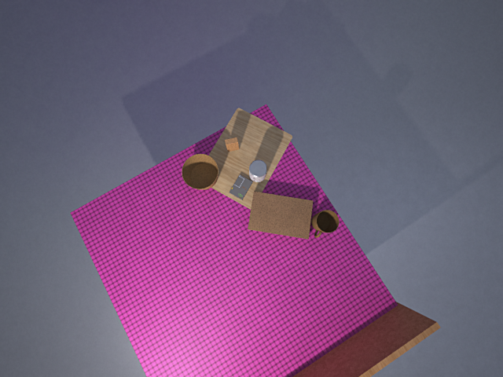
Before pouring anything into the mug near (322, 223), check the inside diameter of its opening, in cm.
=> 8.8
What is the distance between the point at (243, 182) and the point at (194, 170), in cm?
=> 22.7
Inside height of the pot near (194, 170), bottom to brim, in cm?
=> 8.9
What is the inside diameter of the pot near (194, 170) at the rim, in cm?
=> 14.7
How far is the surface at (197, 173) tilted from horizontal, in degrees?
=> 0
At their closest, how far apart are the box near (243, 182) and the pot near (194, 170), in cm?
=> 7.1
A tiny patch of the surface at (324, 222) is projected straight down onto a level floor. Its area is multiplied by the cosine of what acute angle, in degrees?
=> 2
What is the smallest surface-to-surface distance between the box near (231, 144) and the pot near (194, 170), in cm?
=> 8.0
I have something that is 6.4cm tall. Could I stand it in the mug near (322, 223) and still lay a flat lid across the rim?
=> Yes
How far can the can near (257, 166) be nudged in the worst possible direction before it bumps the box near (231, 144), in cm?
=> 10.7
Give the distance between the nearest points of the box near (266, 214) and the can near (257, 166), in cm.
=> 4.8
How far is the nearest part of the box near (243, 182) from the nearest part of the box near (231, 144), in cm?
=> 11.7
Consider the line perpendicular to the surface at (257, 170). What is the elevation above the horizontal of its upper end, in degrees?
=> 89
